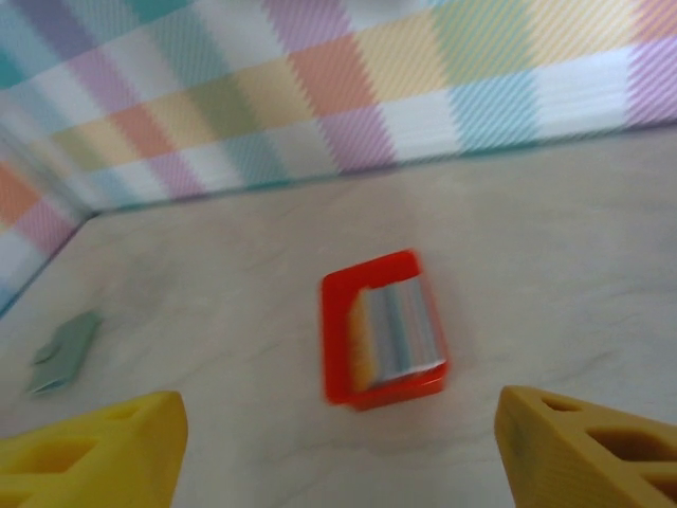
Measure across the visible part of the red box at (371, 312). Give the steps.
True span ≈ 12.9 cm
Endpoints: (359, 263), (394, 403)
Span in pixels = √((394 − 359)² + (403 − 263)²) = 144 px
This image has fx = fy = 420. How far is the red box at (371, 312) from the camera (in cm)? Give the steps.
Depth = focal length × true span ÷ span in pixels = 420 × 12.9 ÷ 144 = 37.6 cm
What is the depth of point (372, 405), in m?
0.327
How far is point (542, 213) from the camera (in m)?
0.401
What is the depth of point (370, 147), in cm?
56.4
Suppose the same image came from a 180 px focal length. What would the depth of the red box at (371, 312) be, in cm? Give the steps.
Depth = focal length × true span ÷ span in pixels = 180 × 12.9 ÷ 144 = 16.1 cm
